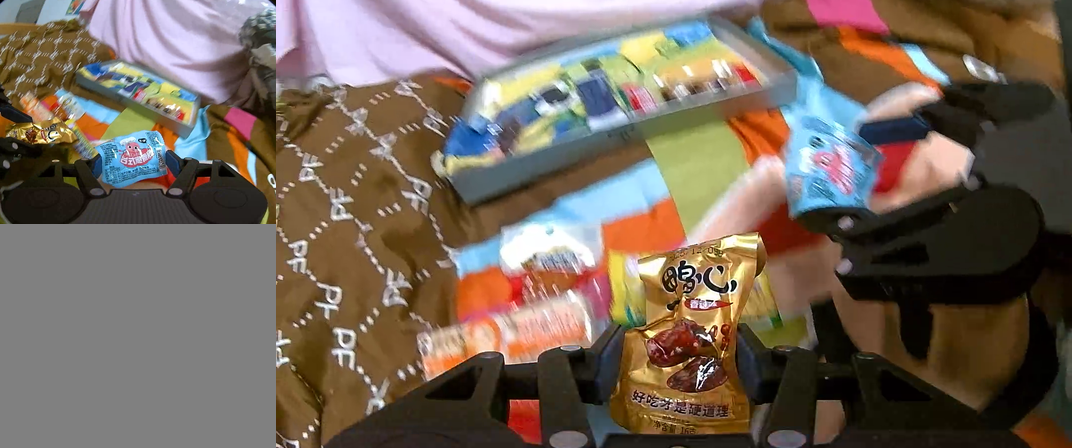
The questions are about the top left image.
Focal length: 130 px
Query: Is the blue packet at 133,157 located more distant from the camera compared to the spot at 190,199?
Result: Yes.
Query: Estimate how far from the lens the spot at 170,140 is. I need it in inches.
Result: 10.9 in.
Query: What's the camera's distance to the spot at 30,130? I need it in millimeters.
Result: 130 mm.
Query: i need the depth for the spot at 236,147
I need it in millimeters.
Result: 241 mm.
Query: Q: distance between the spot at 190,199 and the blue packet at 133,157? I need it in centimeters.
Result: 9.2 cm.
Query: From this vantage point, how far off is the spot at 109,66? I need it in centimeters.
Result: 48.9 cm.
